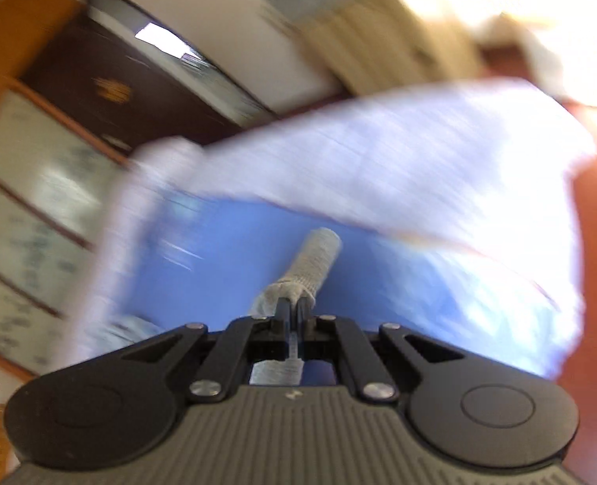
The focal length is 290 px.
What distance separates point (229, 161) from point (236, 368)?
A: 0.3 m
B: 0.6 m
B
I want to know how far point (124, 143) is from the camera.
A: 1.9 m
B: 3.3 m
C: 5.6 m
D: 9.7 m
A
How far away does point (137, 116) sit from the point where this was shot?
A: 1.2 m
B: 1.9 m
B
Is point (229, 161) or point (177, 115) the nearer one?
A: point (177, 115)
B: point (229, 161)
B
From the camera, how far is point (234, 132)?
A: 2.5 m
B: 1.2 m
C: 0.6 m
D: 0.3 m
A
Is point (236, 368) farther from the camera than point (395, 155), or is it the other way around?
A: point (395, 155)
B: point (236, 368)
A
Could you work out the distance between point (234, 132) and point (124, 143)?
A: 0.6 m
B: 1.0 m
C: 1.8 m
B
